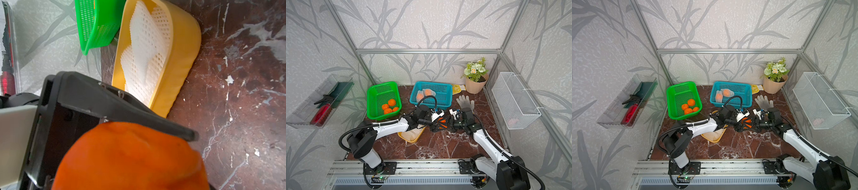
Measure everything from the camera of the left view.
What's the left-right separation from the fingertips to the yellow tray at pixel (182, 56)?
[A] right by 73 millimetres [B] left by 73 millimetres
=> A
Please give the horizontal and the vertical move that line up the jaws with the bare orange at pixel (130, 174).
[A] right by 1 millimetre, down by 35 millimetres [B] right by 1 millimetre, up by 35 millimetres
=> B
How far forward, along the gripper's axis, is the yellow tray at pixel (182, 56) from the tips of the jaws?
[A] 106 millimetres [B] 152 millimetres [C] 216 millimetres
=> B
